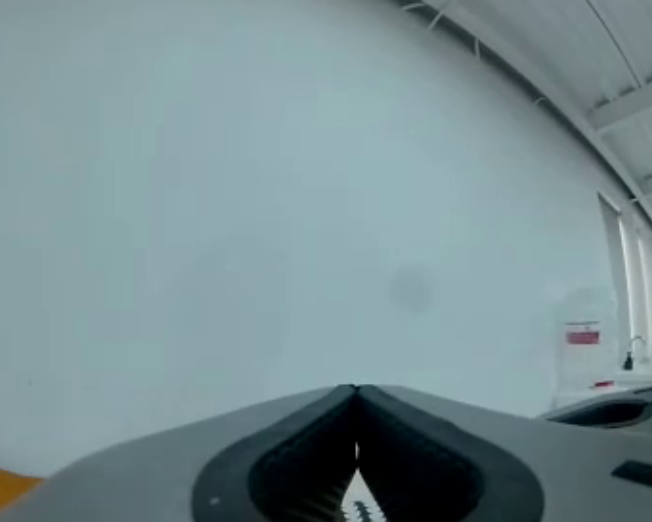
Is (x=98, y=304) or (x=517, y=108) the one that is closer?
(x=98, y=304)

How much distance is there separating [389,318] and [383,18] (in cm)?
135.2

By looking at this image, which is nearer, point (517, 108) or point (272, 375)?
point (272, 375)

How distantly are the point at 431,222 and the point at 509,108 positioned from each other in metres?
1.192

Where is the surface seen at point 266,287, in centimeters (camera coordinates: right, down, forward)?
(-14.2, 6.4, 68.7)

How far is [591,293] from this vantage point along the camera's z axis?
3.422ft

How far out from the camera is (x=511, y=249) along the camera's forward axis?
1129mm

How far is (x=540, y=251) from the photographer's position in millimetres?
1243

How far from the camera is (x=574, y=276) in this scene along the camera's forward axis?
139.5cm

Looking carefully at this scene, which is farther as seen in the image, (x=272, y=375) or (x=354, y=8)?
(x=354, y=8)

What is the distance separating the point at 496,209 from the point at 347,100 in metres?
0.787

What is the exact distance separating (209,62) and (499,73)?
1794 mm

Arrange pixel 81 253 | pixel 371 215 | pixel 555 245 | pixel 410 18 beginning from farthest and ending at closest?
pixel 555 245
pixel 410 18
pixel 371 215
pixel 81 253

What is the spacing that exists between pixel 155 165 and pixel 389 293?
0.701 meters

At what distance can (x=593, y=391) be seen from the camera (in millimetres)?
946

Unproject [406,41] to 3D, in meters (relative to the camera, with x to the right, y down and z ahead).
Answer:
(0.365, -1.044, 1.126)

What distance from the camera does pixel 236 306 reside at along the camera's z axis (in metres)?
0.649

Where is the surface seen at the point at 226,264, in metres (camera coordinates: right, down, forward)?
(-0.230, 0.010, 0.657)

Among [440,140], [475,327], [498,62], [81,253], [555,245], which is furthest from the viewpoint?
[498,62]

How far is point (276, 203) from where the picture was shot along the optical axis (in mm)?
736

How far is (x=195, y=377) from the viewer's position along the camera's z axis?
585 millimetres

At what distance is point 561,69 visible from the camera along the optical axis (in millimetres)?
1467

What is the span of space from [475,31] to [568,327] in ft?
5.397
